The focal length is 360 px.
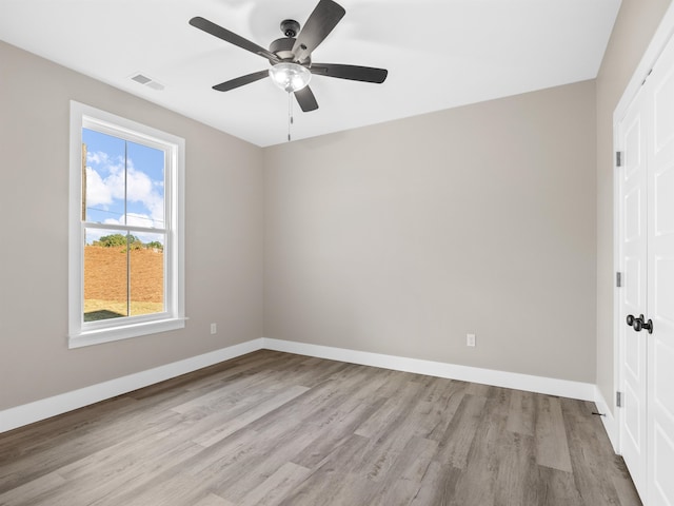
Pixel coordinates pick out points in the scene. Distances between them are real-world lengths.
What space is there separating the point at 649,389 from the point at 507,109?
273 centimetres

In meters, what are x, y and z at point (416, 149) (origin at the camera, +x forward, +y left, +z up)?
(3.94, -0.88, 1.15)

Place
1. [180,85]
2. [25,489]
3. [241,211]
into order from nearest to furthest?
[25,489] < [180,85] < [241,211]

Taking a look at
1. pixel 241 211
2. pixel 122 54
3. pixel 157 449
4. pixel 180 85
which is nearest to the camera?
pixel 157 449

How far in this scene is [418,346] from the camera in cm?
389

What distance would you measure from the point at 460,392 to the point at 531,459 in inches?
43.1

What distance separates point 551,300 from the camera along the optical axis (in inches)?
129

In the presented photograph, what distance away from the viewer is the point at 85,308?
3.15m

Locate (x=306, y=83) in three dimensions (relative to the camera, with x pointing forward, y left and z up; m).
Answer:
(2.48, 0.21, 1.18)

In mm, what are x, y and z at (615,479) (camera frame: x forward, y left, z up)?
(2025, -1589, -1288)

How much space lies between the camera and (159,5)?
7.38 feet

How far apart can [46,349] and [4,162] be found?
1.44m

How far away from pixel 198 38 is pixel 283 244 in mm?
2743

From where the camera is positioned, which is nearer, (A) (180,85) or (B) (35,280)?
(B) (35,280)

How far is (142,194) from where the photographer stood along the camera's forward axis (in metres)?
3.67

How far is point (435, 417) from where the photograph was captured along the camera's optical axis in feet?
9.27

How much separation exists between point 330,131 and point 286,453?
355 centimetres

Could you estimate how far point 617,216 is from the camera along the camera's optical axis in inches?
90.1

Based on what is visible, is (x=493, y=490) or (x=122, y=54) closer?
(x=493, y=490)

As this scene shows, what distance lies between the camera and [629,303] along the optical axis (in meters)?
2.07

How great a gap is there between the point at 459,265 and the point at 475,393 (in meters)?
1.24

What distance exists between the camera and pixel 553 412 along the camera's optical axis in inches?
114
